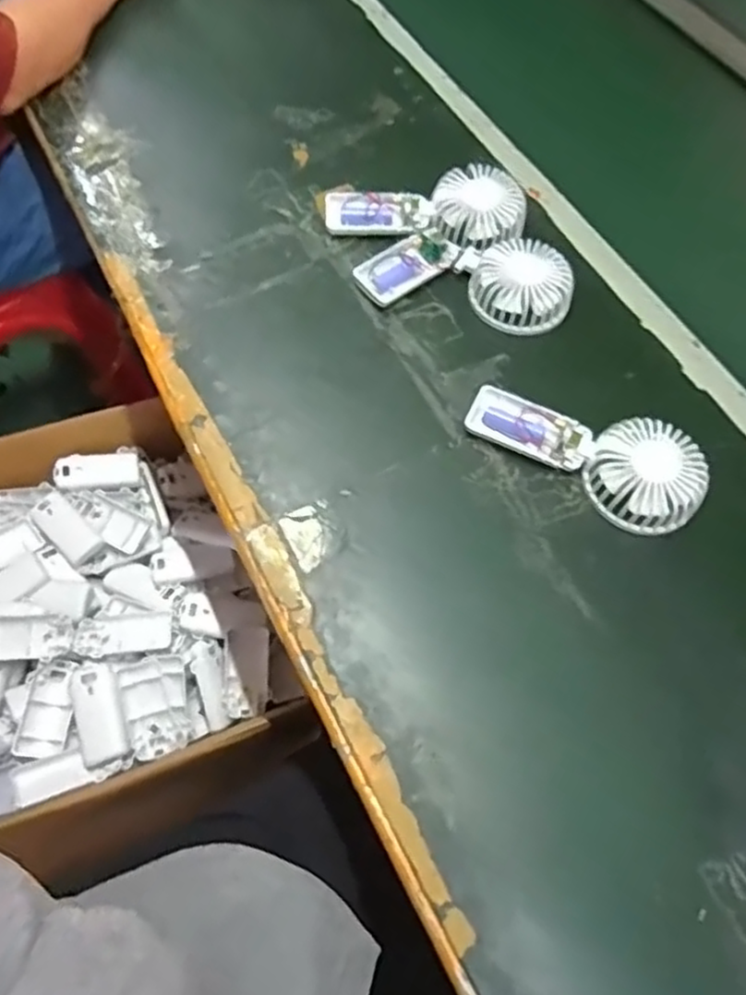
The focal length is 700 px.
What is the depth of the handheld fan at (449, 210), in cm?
66.0
